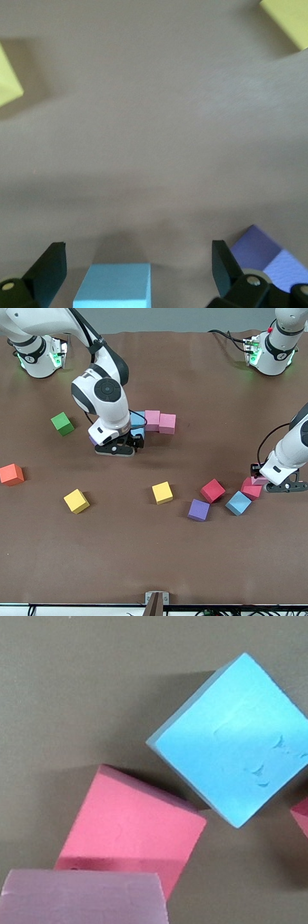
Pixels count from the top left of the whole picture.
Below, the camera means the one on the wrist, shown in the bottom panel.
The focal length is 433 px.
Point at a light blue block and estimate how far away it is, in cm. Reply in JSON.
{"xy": [239, 739], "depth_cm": 20.7}
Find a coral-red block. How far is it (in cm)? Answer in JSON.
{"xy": [129, 832], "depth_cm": 21.5}
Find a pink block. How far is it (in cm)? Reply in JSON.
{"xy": [81, 921], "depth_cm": 13.6}
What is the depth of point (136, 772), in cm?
26.9
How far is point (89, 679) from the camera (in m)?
0.260
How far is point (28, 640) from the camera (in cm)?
25.7
